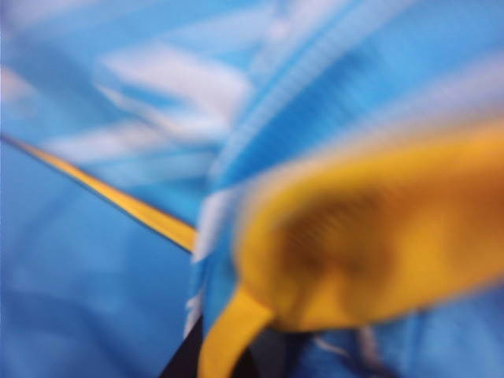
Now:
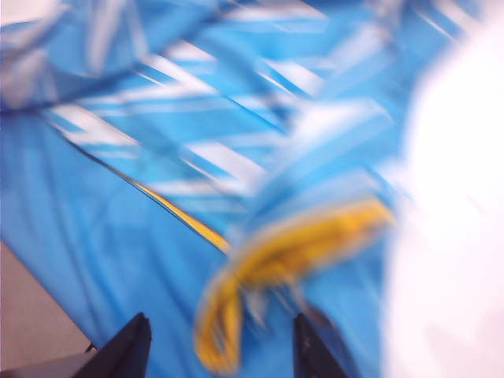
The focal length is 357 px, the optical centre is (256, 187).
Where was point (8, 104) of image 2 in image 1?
out of view
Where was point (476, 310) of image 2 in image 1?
out of view
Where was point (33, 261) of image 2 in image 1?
out of view
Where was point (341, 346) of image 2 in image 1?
out of view
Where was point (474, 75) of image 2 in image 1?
out of view
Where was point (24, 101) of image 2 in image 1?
out of view
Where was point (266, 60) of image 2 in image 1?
out of view
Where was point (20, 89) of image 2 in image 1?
out of view
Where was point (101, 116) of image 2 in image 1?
out of view
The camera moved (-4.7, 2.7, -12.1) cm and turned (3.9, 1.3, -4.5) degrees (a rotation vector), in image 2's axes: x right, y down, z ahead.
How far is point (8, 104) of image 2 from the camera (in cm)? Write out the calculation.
Same point in image 1: out of view, so can't triangulate
Estimated depth ≈ 31.7 cm
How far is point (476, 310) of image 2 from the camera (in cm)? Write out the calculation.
Same point in image 1: out of view, so can't triangulate
Estimated depth ≈ 21.1 cm
